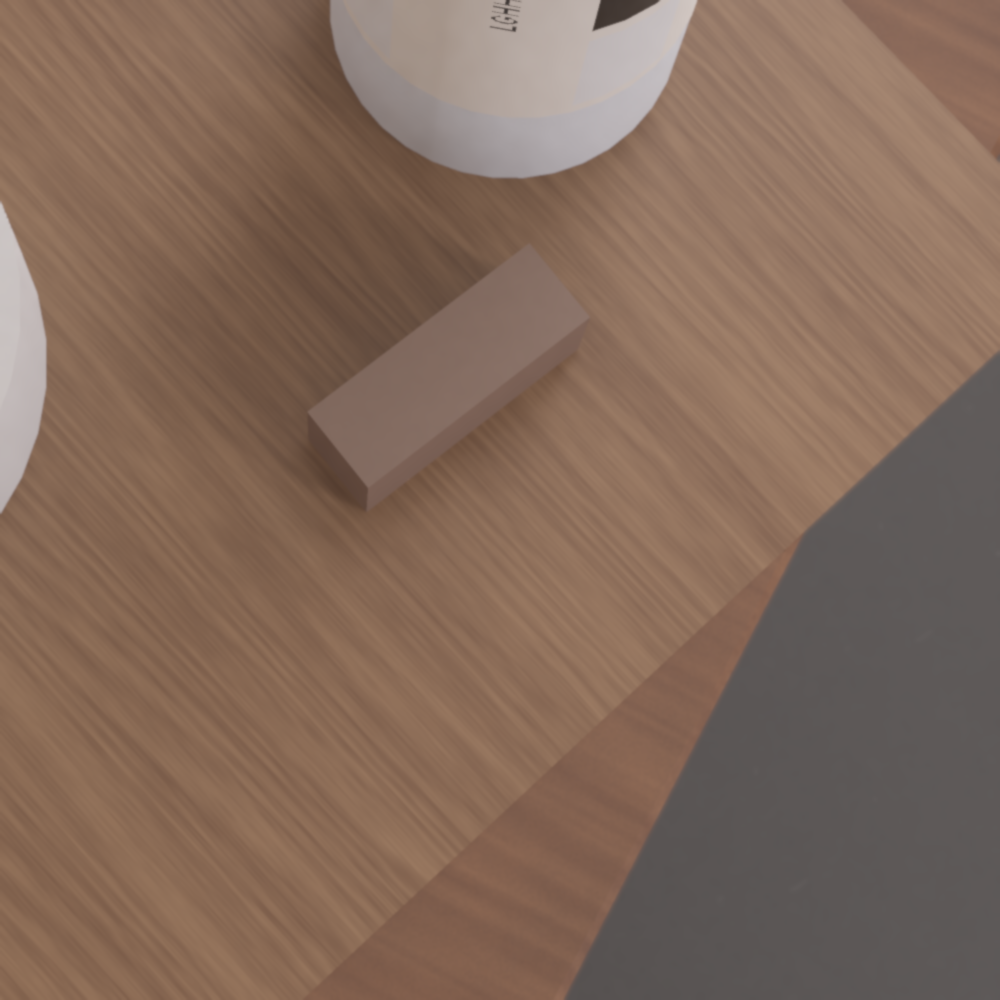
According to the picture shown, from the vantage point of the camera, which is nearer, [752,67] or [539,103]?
[539,103]

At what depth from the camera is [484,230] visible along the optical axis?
22.66 inches

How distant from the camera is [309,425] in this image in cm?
54.9

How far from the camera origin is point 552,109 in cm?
53.6

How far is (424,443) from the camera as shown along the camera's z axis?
539mm

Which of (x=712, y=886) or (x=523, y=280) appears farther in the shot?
(x=712, y=886)

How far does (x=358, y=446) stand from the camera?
0.538 meters

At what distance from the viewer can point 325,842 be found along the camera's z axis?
55.0 cm

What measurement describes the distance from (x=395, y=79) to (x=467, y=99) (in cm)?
1.9

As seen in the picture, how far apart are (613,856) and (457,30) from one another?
0.171 metres

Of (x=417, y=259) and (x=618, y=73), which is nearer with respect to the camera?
(x=618, y=73)

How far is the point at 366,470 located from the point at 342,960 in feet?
0.324

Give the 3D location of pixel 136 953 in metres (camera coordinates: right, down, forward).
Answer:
(-0.073, 0.091, 0.543)

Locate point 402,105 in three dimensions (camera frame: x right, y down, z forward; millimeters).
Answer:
(-20, -81, 555)

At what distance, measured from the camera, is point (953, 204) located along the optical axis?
58.3cm

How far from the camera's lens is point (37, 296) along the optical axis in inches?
22.28

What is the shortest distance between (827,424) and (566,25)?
0.122m

